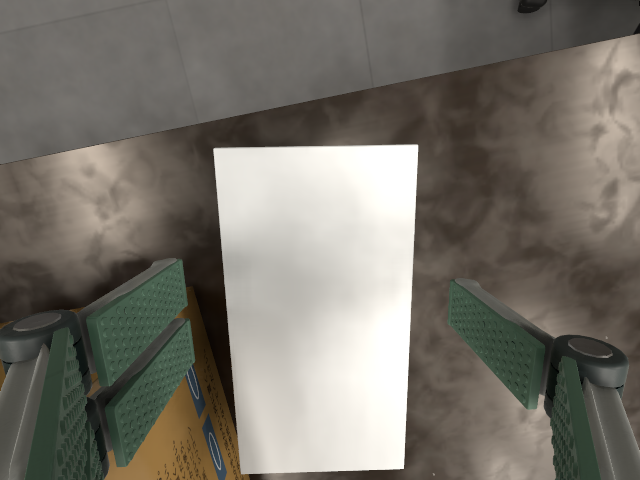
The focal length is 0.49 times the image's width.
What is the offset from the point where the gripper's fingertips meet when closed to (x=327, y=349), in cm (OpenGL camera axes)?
(0.5, -3.4, -4.6)

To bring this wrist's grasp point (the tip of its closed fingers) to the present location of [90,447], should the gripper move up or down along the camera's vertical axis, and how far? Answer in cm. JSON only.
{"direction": "down", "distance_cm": 2.4}

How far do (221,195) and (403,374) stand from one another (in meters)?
0.168

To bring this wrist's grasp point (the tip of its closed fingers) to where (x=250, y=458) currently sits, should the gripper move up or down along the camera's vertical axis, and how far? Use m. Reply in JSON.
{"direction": "down", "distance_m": 0.119}

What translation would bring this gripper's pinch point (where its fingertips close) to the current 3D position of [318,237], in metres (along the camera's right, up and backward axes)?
(-0.001, 0.040, -0.030)

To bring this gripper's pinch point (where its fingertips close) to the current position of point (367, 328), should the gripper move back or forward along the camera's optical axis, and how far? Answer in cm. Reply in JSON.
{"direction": "forward", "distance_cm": 4.4}

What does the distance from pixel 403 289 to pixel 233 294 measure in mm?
109

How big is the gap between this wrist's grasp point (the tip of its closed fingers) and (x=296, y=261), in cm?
4.4

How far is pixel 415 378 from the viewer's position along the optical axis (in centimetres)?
31.5

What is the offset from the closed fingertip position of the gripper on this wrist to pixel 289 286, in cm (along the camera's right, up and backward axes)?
(-1.9, 0.9, -3.6)

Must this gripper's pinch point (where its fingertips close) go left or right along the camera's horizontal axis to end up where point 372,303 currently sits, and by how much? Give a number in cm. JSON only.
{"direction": "right", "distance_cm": 3.4}

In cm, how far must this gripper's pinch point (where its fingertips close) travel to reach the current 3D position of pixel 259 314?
5.7

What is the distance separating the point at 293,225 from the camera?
200 millimetres

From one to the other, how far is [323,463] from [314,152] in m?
0.218

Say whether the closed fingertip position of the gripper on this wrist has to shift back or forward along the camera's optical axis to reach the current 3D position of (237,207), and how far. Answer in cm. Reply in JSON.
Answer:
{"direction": "forward", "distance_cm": 2.5}

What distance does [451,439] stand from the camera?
331 mm

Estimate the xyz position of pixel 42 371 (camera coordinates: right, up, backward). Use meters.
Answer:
(-0.067, -0.032, -0.079)

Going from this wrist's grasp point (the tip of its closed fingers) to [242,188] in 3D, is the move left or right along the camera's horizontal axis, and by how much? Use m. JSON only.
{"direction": "left", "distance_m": 0.046}

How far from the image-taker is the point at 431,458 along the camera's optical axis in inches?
13.20

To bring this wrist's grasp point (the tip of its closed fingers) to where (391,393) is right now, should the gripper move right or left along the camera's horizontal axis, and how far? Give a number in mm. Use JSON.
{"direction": "right", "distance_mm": 49}
